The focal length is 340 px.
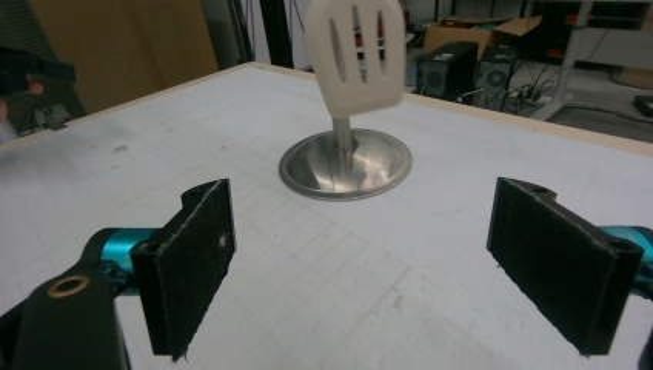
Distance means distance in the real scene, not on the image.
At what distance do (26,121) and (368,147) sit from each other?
99.43 inches

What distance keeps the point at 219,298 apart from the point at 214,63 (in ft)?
6.71

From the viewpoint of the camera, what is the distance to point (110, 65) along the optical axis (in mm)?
1683

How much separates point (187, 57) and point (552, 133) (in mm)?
1962

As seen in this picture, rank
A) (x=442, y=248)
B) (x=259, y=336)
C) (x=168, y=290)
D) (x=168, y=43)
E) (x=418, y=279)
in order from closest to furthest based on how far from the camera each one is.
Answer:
(x=168, y=290)
(x=259, y=336)
(x=418, y=279)
(x=442, y=248)
(x=168, y=43)

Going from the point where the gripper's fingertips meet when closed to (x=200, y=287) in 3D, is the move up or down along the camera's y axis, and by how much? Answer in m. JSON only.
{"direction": "down", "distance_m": 0.018}

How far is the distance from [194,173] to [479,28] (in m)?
2.48

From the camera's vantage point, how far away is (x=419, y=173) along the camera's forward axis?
339 mm

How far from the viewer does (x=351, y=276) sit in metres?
0.24

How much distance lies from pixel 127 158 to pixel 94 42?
1.59 m

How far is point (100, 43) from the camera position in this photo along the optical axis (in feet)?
5.33

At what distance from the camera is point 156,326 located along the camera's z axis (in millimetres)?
66

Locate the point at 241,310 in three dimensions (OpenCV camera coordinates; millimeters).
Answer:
(-58, 86, 229)

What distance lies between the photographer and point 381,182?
325 millimetres

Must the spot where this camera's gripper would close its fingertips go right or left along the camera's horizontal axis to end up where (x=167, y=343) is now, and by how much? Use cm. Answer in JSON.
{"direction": "left", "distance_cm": 4.1}

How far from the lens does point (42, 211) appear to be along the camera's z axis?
0.36 metres

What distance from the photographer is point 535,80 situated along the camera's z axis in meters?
2.07

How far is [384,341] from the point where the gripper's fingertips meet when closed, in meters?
0.13

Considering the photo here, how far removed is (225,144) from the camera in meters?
0.44

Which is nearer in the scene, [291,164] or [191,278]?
[191,278]

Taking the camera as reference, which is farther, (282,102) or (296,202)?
(282,102)

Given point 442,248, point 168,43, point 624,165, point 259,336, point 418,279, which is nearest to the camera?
point 259,336

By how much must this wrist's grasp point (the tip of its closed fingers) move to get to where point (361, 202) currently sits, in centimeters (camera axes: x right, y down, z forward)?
(2.3, 1.0, 19.8)

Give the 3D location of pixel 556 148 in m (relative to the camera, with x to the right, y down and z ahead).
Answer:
(0.241, -0.037, 0.347)

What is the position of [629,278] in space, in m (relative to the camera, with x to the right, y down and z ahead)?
(0.055, 0.017, 0.061)

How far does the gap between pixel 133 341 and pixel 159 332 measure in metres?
0.19

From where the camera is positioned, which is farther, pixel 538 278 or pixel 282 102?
pixel 282 102
